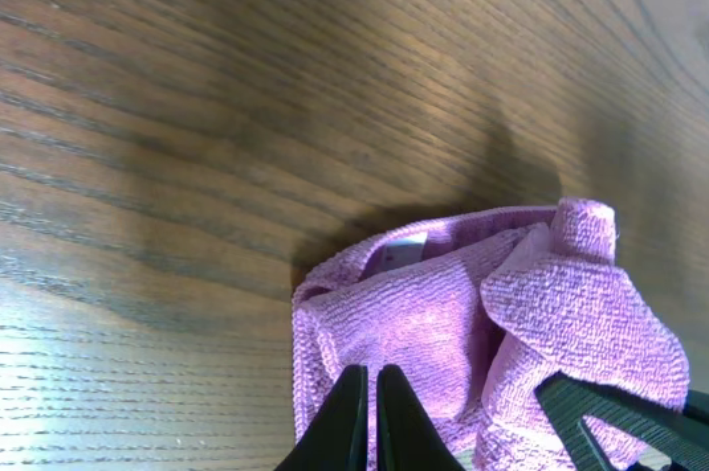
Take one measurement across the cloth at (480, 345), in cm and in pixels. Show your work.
True size ≈ 12.4 cm
Endpoints: (293, 372), (657, 321)
Size in pixels = √((657 - 293)² + (372 - 321)²) = 368 px
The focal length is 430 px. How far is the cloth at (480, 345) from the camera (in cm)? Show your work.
Distance from the camera = focal length · true size / size in pixels = 430 · 12.4 / 368 = 14.5 cm
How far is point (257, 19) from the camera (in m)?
0.15
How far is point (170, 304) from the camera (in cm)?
14.9
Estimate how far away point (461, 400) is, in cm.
16.2
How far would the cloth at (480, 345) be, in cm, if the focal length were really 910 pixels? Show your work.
Distance from the camera = focal length · true size / size in pixels = 910 · 12.4 / 368 = 30.7 cm
